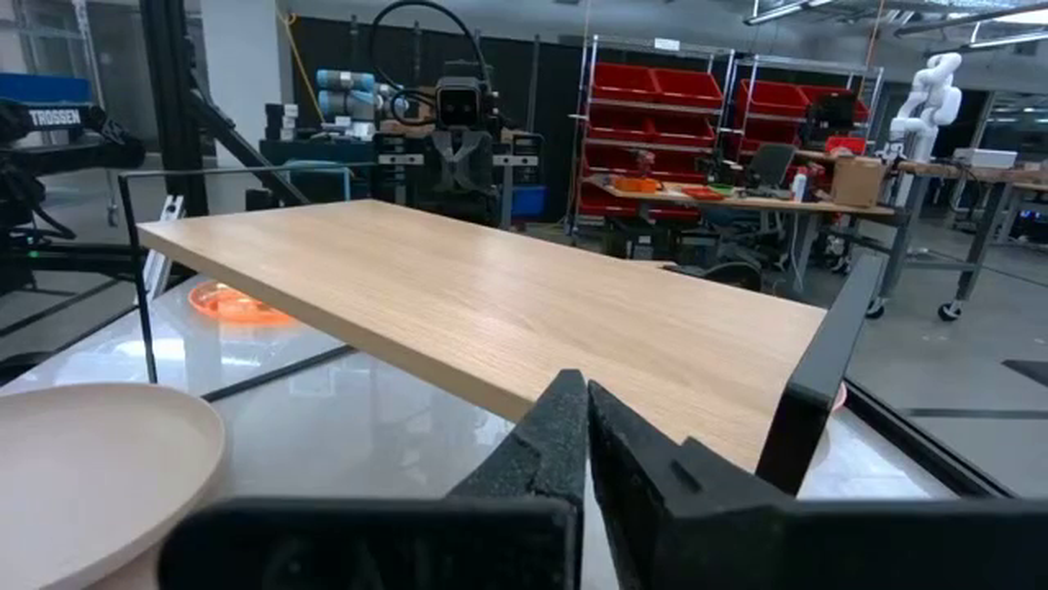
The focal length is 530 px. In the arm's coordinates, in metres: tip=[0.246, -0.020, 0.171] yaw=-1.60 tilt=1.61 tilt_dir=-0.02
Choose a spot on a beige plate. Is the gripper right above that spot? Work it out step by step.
Beige plate: at (110, 444)
Where the gripper would land: below the picture
Error right in the picture ≈ -0.280 m
Error up in the picture ≈ 0.205 m
Picture right, in the arm's axes = (cos(yaw), sin(yaw)) = (cos(-1.60), sin(-1.60)) = (-0.029, -1.000)
Picture up, in the arm's axes = (-sin(yaw), cos(yaw)) = (1.000, -0.029)
Move = error right * picture right + error up * picture up = -0.280 * (-0.029, -1.000) + 0.205 * (1.000, -0.029) = (0.213, 0.274) m
Goal = tip + move = (0.246, -0.020) + (0.213, 0.274) = (0.459, 0.254) m
Distance to move = sqrt(0.213^2 + 0.274^2) = 0.347 m
Lined up (within 0.02 m)? 0.347 >= 0.02, so no
